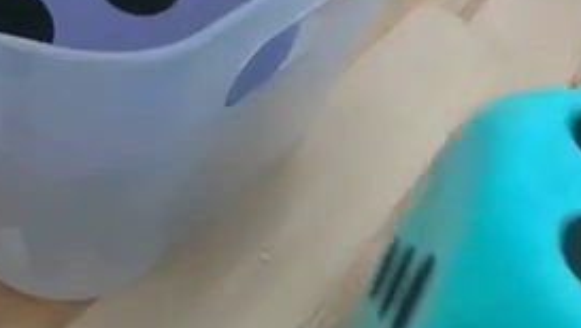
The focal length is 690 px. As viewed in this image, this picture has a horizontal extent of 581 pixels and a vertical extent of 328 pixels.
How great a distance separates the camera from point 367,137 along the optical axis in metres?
0.23

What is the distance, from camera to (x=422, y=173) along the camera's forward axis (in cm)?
23.1

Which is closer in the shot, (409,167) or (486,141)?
(486,141)

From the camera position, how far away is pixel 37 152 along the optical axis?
0.394 ft

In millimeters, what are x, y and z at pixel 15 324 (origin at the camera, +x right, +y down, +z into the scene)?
(-63, 37, 155)

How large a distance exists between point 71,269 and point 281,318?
55 mm

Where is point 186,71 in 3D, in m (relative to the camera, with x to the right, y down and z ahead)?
(-0.017, -0.015, 0.116)

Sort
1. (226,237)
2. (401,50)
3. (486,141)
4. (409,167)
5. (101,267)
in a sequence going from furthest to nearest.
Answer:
(401,50), (409,167), (226,237), (101,267), (486,141)

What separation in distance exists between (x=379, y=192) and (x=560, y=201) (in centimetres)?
11.1

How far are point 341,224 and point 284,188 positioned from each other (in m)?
0.02

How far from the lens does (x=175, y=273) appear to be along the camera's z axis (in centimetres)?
17.7

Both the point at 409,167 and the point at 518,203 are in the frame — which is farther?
the point at 409,167

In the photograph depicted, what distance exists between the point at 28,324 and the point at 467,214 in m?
0.10

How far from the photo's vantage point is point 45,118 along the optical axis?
4.45 inches

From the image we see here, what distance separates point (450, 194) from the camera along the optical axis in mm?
122

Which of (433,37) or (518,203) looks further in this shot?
(433,37)

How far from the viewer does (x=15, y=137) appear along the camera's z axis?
117 millimetres

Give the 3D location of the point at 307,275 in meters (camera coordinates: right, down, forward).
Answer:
(0.005, 0.031, 0.188)

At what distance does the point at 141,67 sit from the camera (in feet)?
0.36

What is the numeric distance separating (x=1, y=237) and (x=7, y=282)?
0.064ft

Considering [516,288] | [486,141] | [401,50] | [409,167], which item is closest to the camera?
[516,288]

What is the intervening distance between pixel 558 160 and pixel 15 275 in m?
0.12

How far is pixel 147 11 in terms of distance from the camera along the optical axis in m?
0.14
